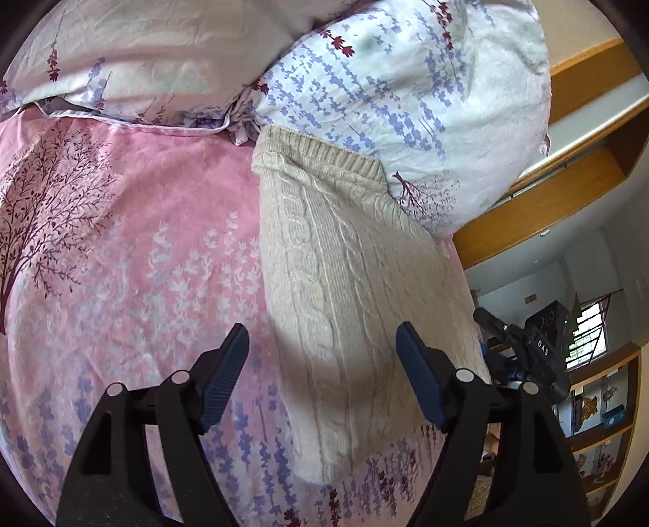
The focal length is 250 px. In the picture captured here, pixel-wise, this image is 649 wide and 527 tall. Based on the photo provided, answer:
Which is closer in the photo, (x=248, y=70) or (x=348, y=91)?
(x=248, y=70)

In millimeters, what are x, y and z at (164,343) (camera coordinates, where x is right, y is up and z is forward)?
(-75, -37, 97)

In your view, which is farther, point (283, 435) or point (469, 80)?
point (469, 80)

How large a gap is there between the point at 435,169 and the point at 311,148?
128 mm

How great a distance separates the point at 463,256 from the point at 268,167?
1659 millimetres

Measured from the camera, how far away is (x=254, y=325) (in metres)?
0.136

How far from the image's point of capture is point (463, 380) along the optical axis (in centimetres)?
6.7

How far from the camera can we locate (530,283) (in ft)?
10.674

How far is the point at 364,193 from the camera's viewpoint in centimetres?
21.7

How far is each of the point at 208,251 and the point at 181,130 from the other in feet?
0.303

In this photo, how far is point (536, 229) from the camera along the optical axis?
3.686 ft

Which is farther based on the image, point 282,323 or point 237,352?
point 282,323

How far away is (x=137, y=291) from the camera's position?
96 mm

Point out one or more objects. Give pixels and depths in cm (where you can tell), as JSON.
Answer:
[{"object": "pale floral pillow", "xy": [406, 93], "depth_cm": 15.7}, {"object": "pink bedsheet", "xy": [121, 251], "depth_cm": 9.5}, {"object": "cream cable-knit sweater", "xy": [345, 292]}, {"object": "window", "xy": [588, 329]}]

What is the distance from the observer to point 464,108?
17.1cm

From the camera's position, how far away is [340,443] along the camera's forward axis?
98 millimetres

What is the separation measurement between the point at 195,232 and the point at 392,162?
0.572ft

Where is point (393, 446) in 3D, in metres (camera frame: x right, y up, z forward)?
(0.062, -0.161, 0.172)
